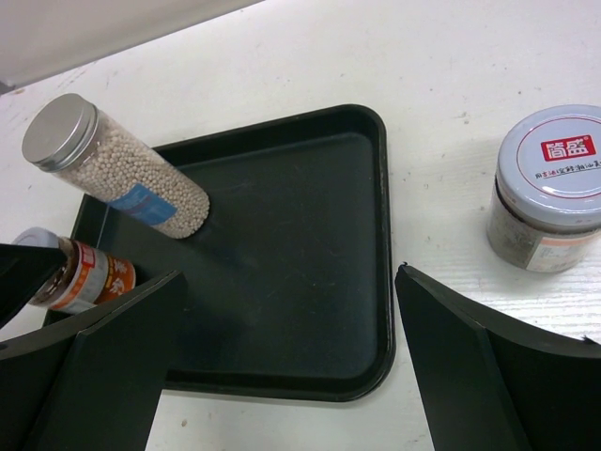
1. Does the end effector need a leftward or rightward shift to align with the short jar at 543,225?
right
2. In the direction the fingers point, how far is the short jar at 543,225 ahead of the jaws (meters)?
~0.034 m
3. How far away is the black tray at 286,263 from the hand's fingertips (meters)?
~0.166 m
